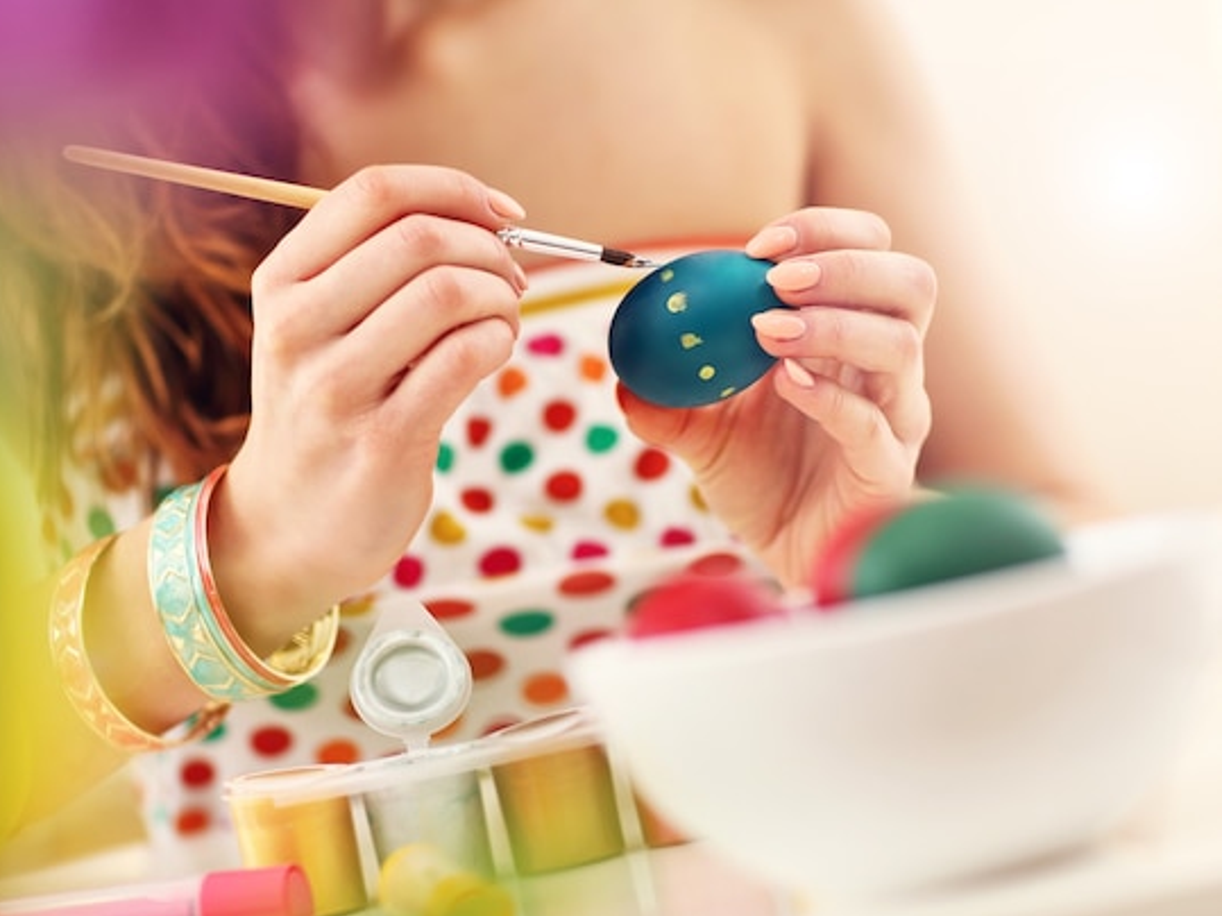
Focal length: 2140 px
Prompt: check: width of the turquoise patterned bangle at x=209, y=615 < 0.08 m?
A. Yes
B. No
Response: A.

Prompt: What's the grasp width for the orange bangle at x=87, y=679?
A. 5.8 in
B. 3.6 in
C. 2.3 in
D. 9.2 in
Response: C.

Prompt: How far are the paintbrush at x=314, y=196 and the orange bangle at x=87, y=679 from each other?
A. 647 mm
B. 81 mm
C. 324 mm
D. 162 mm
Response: D.

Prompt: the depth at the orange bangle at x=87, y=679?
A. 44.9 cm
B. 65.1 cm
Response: B.

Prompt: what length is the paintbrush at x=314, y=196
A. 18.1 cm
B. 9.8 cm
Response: A.

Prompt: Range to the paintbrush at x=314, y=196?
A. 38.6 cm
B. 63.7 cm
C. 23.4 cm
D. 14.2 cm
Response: B.

